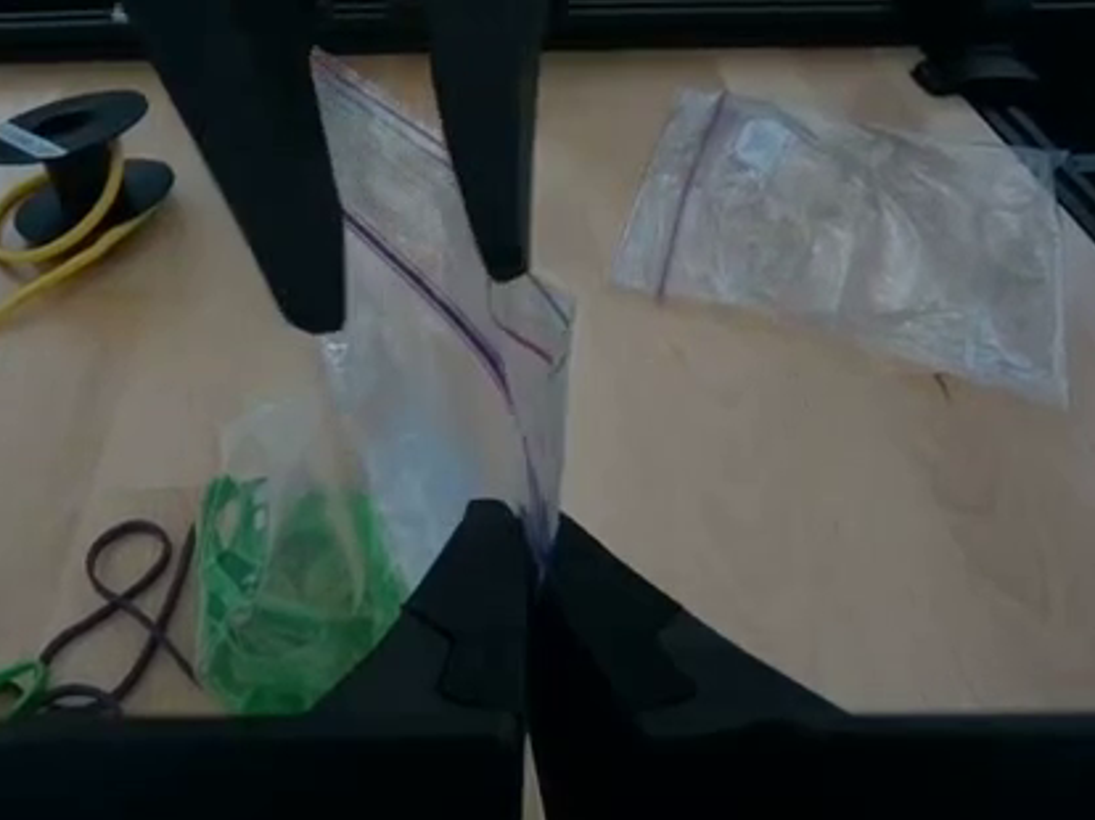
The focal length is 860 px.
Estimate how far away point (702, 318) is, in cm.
31.2
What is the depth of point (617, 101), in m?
0.425
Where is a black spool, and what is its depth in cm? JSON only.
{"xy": [62, 136], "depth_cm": 33.1}
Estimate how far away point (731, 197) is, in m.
0.360
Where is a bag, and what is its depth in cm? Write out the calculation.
Pixel: (874, 234)
Edges: (649, 171), (1061, 281)
Apparent size = sqrt((1061 - 649)^2 + (281 - 171)^2) = 426 px
Physical size ≈ 16.3 cm
Distance = focal length * physical size / apparent size = 860 * 16.3 / 426 = 32.9 cm
